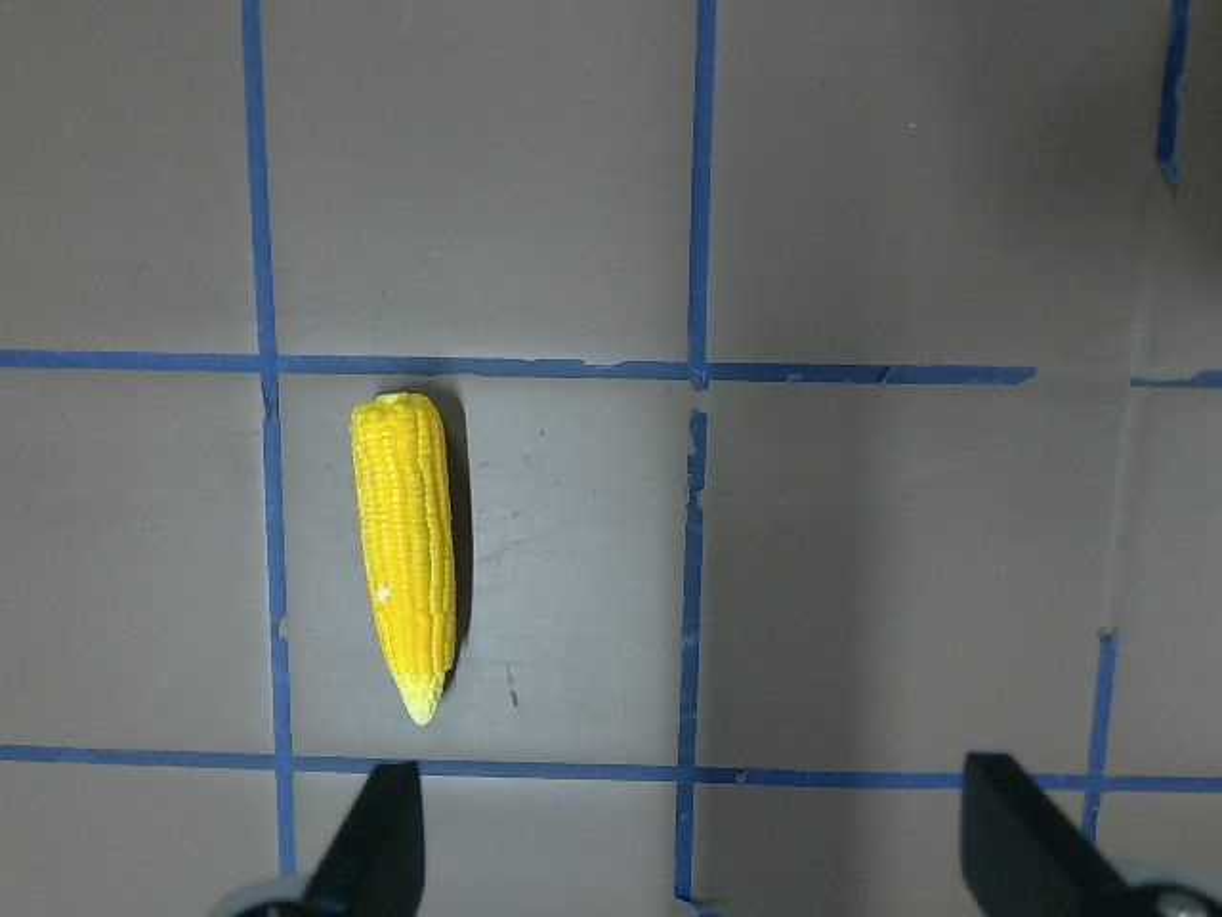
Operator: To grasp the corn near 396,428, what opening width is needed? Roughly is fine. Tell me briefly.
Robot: That'd be about 5 cm.
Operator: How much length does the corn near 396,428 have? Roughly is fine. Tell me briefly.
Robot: Estimated 19 cm.
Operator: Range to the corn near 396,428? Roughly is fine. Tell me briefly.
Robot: That's 46 cm.
